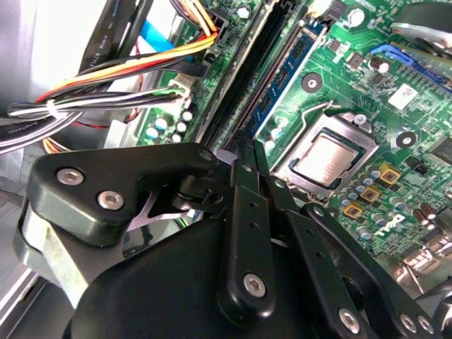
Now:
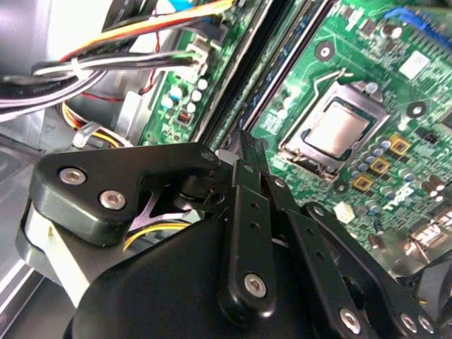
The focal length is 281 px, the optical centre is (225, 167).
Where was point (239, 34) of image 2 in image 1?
[224, 65]
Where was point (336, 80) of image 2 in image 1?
[324, 111]
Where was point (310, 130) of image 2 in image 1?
[298, 159]
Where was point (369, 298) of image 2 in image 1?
on the gripper
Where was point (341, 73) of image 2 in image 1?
[329, 105]
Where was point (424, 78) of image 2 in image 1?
[413, 109]
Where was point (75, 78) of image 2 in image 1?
[53, 117]
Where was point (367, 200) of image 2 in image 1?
[358, 226]
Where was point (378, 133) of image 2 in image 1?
[367, 163]
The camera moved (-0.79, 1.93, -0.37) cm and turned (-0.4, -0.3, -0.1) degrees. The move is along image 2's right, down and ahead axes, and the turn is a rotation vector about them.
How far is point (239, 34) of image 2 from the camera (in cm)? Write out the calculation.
Match in image 1: (224, 65)
Lens distortion: small
Corrected for the turn = (224, 65) rotated by (0.4, 0.3, 0.1) degrees = (226, 63)
Shift in y = 63 - 34 = 29 px
Pixels from centre = 63 - 167 = -104 px
Depth = (focal length * move down - pixels from centre * move ahead) / shift = (281 * 1.93 - (-104) * (-0.37)) / 29 = (542.33 - 38.48) / 29 = 503.85 / 29 = 17.4 cm
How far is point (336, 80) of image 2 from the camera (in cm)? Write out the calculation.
Match in image 1: (324, 111)
Lens distortion: small
Corrected for the turn = (324, 111) rotated by (0.4, 0.3, 0.1) degrees = (326, 109)
Shift in y = 109 - 80 = 29 px
Pixels from centre = 109 - 167 = -58 px
Depth = (focal length * move down - pixels from centre * move ahead) / shift = (281 * 1.93 - (-58) * (-0.37)) / 29 = (542.33 - 21.46) / 29 = 520.87 / 29 = 18.0 cm
